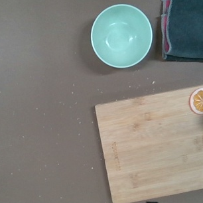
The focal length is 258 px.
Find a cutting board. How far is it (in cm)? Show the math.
Pixel: (174, 141)
Opposite edges: (167, 92), (186, 191)
Size in the image = √((186 − 167)² + (191 − 92)²) = 101 px
Physical size ≈ 23.6 cm
Distance = focal length × physical size ÷ size in the image = 258 × 23.6 ÷ 101 = 60.3 cm
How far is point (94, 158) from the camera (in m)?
0.587
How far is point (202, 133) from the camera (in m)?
0.568
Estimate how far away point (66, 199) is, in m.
0.602
